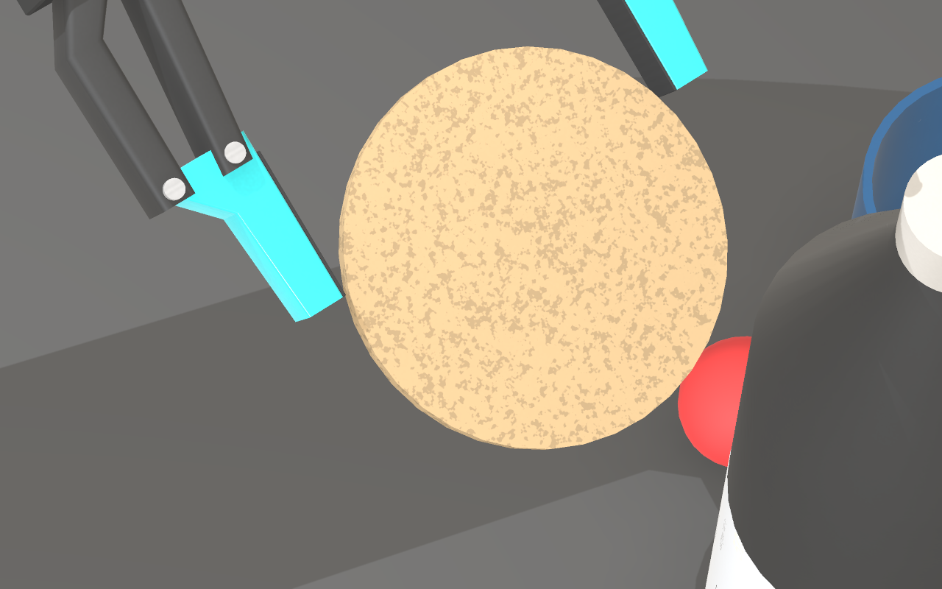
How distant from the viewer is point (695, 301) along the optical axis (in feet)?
2.415

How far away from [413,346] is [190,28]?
82 mm

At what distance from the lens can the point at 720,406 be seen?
1070mm

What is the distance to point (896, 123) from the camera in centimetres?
105.5

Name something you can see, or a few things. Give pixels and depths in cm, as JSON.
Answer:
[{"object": "coaster", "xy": [533, 248], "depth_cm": 72.6}]

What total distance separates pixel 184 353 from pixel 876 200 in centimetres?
23.2

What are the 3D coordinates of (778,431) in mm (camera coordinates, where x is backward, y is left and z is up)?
(-849, -77, -34)

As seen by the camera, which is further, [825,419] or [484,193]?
[825,419]

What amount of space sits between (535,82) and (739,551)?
0.235 meters

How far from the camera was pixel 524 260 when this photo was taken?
2.380 feet

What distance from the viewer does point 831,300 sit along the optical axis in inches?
32.74

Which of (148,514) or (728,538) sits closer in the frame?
(728,538)

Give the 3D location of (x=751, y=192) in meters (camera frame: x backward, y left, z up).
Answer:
(-1.151, -0.095, 0.035)

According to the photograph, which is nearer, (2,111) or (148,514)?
(148,514)

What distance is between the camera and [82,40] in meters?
0.695

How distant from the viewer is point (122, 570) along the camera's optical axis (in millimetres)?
1083

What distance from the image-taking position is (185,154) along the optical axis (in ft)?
3.790

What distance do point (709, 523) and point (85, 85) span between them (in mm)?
443
